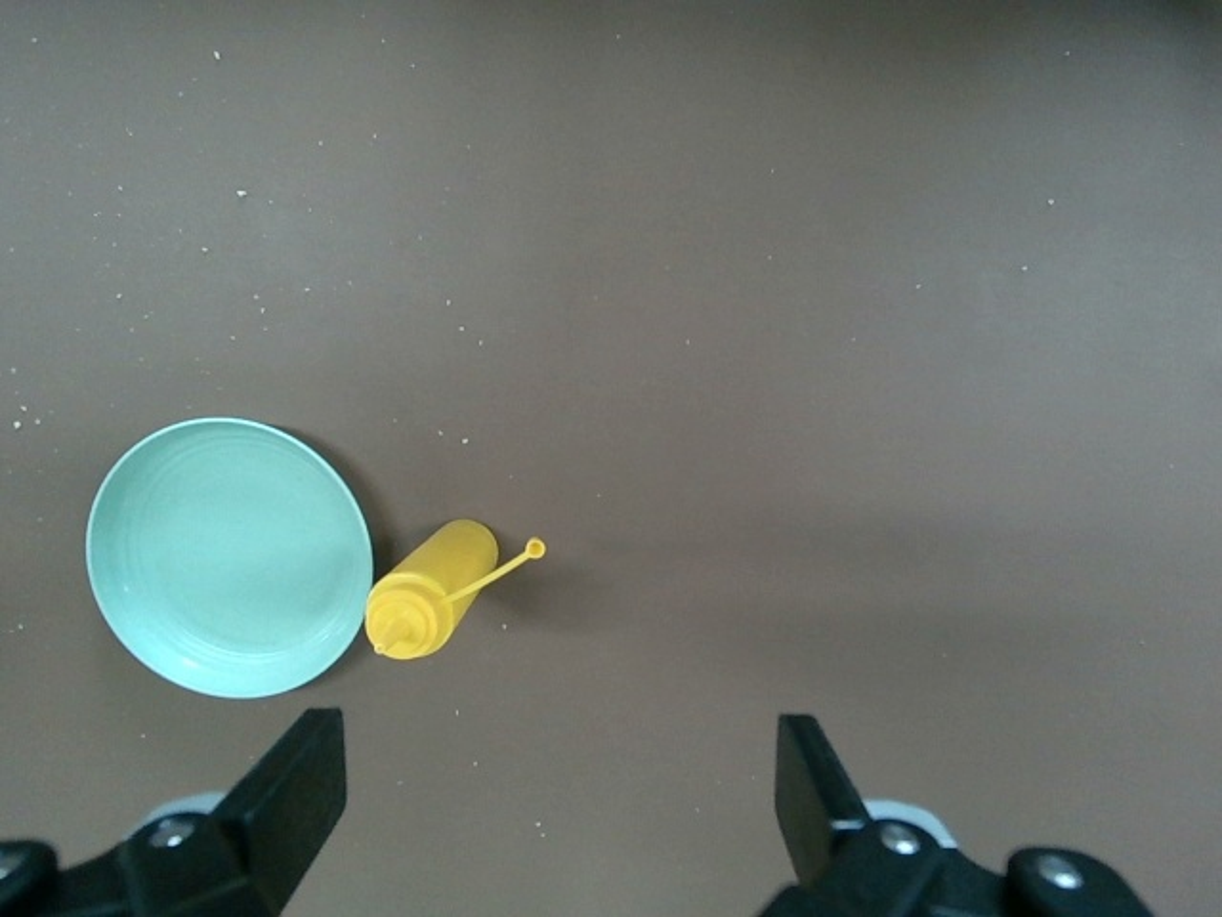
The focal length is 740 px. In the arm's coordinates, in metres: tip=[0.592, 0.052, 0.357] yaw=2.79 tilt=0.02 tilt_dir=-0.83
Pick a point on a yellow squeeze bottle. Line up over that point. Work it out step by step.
Yellow squeeze bottle: pixel (417, 602)
Where the gripper would land: (605, 492)
Error right in the picture ≈ -0.095 m
Error up in the picture ≈ -0.035 m
Picture right, in the arm's axes = (cos(yaw), sin(yaw)) = (cos(2.79), sin(2.79)) = (-0.939, 0.344)
Picture up, in the arm's axes = (-sin(yaw), cos(yaw)) = (-0.344, -0.939)
Move = error right × picture right + error up × picture up = -0.095 × (-0.939, 0.344) + (-0.035) × (-0.344, -0.939) = (0.101, 0.000) m
New position = tip + move = (0.592, 0.052) + (0.101, 0.000) = (0.693, 0.052) m
Length of the move = √(0.101² + 0.000²) = 0.101 m
Lined up before the move (within 0.02 m)? 0.101 ≥ 0.02, so no
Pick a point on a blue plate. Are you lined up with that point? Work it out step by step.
Blue plate: pixel (226, 539)
Where the gripper would land: (605, 492)
Error right in the picture ≈ -0.271 m
Error up in the picture ≈ -0.030 m
Picture right, in the arm's axes = (cos(yaw), sin(yaw)) = (cos(2.79), sin(2.79)) = (-0.939, 0.344)
Picture up, in the arm's axes = (-sin(yaw), cos(yaw)) = (-0.344, -0.939)
Move = error right × picture right + error up × picture up = -0.271 × (-0.939, 0.344) + (-0.030) × (-0.344, -0.939) = (0.265, -0.065) m
New position = tip + move = (0.592, 0.052) + (0.265, -0.065) = (0.857, -0.013) m
Length of the move = √(0.265² + (-0.065)²) = 0.273 m
Lined up (within 0.02 m)? 0.273 ≥ 0.02, so no
